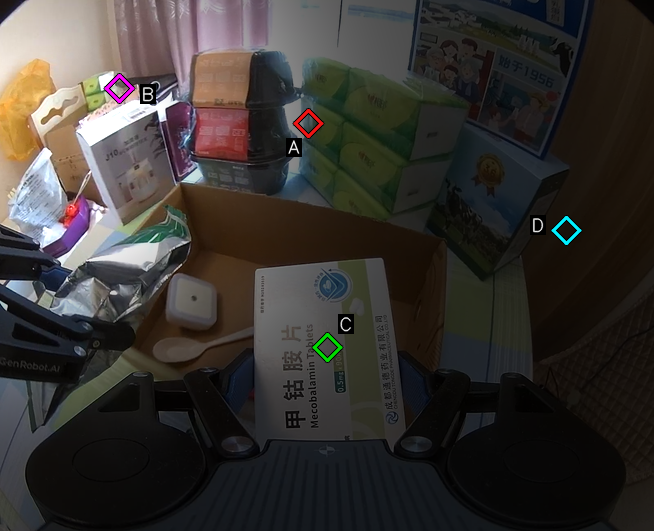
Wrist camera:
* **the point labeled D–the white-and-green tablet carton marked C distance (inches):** 25.2
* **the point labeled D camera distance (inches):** 19.5
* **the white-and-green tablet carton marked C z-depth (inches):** 5.2
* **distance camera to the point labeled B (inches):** 35.5
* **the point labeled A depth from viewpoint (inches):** 18.7
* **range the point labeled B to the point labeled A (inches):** 44.6
